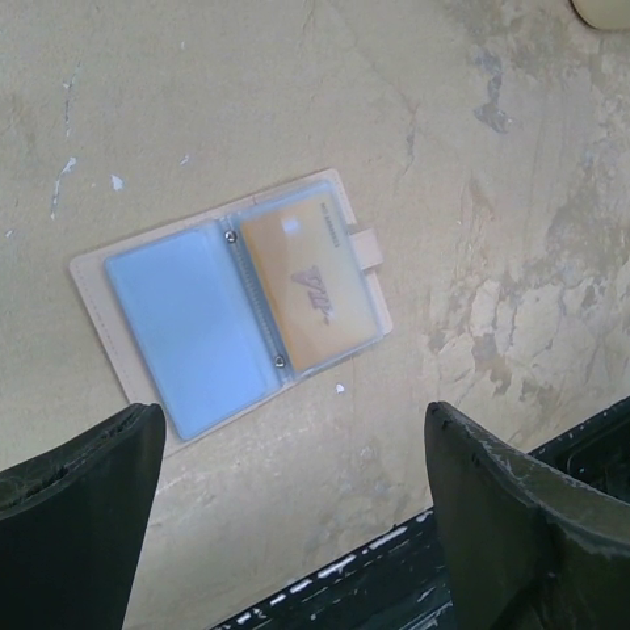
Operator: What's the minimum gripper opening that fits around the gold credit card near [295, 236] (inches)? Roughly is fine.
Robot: about 2in
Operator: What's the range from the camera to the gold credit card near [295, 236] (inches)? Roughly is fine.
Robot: about 12in
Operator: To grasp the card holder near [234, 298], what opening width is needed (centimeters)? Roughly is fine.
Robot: about 10cm
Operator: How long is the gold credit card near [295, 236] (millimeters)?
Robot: about 84mm
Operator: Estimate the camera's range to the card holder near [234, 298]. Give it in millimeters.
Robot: about 286mm
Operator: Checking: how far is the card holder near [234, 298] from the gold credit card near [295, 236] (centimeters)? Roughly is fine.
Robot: about 5cm
